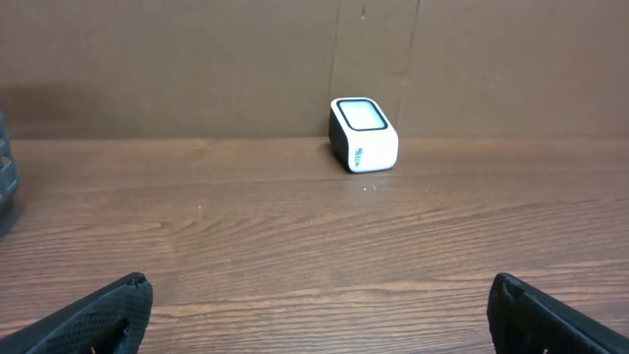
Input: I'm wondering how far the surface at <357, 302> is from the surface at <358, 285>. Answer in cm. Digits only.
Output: 2.1
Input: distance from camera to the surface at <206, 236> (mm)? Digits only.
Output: 363
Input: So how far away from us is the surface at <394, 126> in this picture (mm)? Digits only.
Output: 667
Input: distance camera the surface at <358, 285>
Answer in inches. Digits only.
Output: 12.5
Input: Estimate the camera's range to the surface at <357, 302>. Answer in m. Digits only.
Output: 0.299
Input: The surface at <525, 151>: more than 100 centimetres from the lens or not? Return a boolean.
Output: false
